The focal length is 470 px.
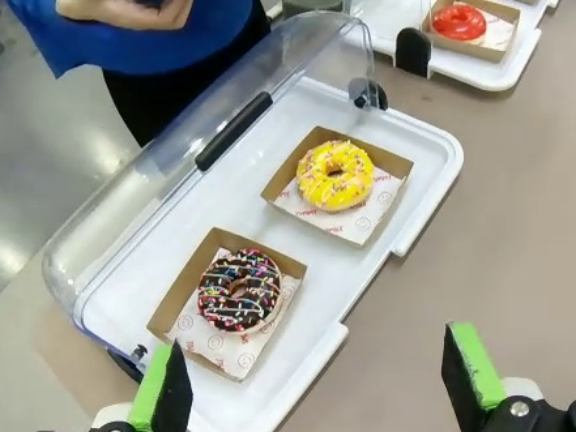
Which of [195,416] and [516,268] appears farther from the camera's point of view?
[516,268]

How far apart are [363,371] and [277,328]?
0.334 ft

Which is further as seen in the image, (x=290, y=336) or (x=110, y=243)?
(x=290, y=336)

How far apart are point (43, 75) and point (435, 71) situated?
2615 mm

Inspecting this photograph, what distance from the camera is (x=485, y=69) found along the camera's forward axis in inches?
25.02

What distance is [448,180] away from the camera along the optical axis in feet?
1.750

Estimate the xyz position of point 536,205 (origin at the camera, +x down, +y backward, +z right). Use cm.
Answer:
(-1.1, -52.2, 30.2)

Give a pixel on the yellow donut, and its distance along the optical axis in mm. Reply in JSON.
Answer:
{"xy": [333, 172], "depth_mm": 586}

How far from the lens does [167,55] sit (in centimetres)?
70.6

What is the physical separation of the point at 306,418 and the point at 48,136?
7.345ft

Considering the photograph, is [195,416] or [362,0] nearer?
[195,416]

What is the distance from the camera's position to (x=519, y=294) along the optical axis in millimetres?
472

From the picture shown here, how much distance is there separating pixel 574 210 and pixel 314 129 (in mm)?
347

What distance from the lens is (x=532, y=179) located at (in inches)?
21.35

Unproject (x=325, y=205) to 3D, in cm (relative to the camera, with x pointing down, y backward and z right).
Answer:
(-1.2, -54.5, 4.4)

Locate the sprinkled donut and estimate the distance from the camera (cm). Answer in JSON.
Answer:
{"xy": [239, 289], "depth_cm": 50.0}

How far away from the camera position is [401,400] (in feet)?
1.445

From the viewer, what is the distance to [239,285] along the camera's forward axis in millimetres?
500

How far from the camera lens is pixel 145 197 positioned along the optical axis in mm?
391
